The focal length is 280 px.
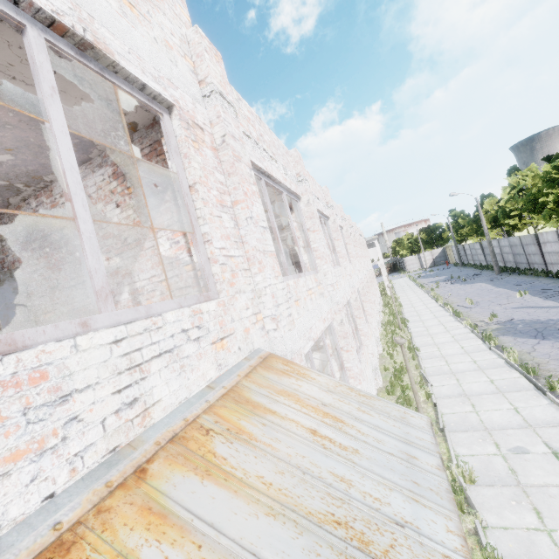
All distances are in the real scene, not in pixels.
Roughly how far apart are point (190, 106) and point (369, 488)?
4.15 metres

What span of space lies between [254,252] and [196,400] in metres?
2.00

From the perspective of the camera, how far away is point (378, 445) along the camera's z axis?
86.1 inches

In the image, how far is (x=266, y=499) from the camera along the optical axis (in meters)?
1.53

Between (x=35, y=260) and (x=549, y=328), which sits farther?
(x=549, y=328)

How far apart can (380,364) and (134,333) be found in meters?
14.6

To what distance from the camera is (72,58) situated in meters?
2.18

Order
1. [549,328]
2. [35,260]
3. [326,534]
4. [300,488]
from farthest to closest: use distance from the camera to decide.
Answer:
[549,328] > [35,260] > [300,488] > [326,534]

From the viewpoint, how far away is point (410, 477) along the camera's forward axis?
195 cm

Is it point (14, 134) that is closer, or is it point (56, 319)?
point (14, 134)

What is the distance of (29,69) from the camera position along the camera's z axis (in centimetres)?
258

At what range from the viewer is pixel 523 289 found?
21.7 m

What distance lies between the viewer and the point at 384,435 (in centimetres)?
233

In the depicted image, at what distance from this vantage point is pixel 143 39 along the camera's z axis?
2.87m

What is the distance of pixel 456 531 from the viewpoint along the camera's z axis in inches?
64.0

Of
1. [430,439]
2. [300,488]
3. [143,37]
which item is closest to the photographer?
[300,488]

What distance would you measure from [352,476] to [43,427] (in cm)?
177

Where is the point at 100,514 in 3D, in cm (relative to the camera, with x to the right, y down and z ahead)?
(-81, 106, 126)

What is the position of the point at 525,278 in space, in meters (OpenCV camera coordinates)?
(22.49, -0.12, 25.56)

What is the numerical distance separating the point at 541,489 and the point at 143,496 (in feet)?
26.1

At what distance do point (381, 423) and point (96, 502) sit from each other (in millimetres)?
2138

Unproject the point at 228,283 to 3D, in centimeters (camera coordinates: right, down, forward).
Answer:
(-57, 4, 314)
